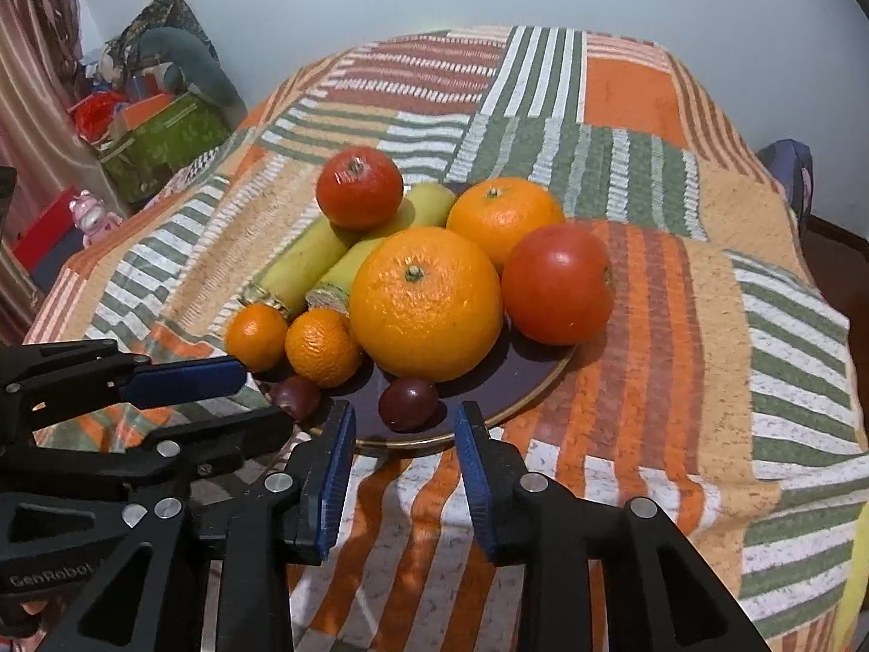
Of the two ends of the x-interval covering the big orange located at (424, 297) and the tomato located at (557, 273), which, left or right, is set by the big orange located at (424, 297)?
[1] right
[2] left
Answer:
2
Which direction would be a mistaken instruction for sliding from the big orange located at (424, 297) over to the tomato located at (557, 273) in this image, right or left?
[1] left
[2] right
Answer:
1
